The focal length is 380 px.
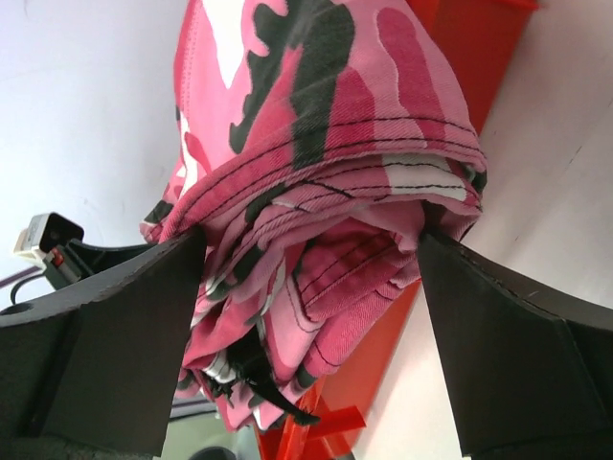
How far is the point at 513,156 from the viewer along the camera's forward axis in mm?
198

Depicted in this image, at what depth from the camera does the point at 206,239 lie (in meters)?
0.13

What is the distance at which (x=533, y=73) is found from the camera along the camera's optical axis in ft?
0.62

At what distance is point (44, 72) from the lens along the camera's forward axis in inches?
15.05

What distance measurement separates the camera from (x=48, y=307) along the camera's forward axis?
7.1cm

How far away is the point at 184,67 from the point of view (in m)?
0.24

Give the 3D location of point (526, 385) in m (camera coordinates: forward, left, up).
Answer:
(0.073, -0.042, -0.034)

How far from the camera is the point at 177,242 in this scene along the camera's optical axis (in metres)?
0.12

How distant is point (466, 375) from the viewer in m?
0.10

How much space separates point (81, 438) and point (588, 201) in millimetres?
191

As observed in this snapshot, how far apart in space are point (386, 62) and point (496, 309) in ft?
0.27

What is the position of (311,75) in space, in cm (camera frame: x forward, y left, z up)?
(12.7, 0.1, 4.6)

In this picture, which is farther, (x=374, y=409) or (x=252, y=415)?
(x=374, y=409)

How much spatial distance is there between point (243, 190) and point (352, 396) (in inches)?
8.23

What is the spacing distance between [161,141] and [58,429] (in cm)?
42.0

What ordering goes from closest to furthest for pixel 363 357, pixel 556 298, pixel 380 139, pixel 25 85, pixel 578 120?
pixel 556 298
pixel 380 139
pixel 578 120
pixel 363 357
pixel 25 85

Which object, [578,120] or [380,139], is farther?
[578,120]

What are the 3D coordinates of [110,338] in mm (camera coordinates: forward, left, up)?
(78, 43, -26)

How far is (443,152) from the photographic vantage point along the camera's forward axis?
11.6cm

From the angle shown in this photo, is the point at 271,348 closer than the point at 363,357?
Yes

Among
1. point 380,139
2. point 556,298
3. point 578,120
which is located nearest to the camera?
point 556,298

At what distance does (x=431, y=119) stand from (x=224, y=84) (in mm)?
133

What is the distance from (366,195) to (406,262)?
0.04 meters
